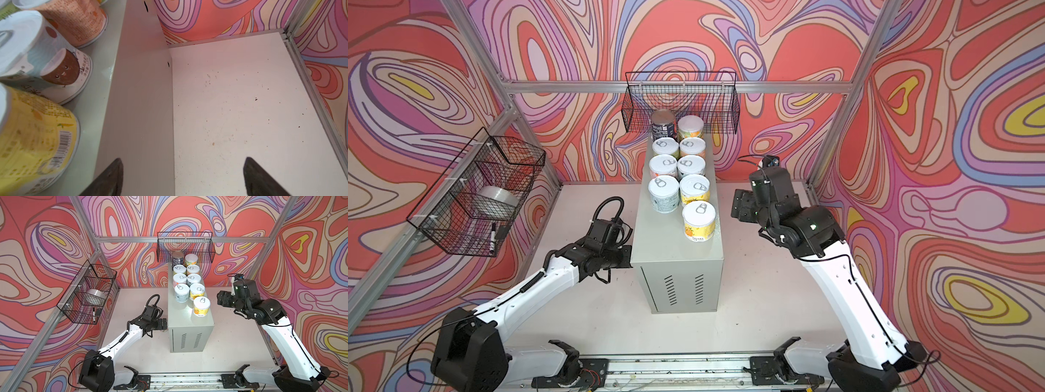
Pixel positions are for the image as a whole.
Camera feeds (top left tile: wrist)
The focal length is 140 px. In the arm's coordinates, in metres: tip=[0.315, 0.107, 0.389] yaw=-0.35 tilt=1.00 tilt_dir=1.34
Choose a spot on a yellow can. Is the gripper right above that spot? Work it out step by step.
Yellow can: pixel (28, 133)
Spot straight below the gripper: (203, 171)
Error right in the picture ≈ -0.108 m
Error up in the picture ≈ 0.020 m
Picture right, in the arm's axes = (cos(yaw), sin(yaw)) = (cos(-0.35), sin(-0.35)) = (0.939, -0.343)
Picture up, in the arm's axes = (-sin(yaw), cos(yaw)) = (0.343, 0.939)
Move = error right × picture right + error up × picture up = -0.108 × (0.939, -0.343) + 0.020 × (0.343, 0.939) = (-0.095, 0.056) m
Goal = tip + move = (0.315, 0.107) + (-0.095, 0.056) = (0.220, 0.163) m
Length of the move = √((-0.095)² + 0.056²) = 0.110 m
Lined up (within 0.02 m)? 0.110 ≥ 0.02, so no
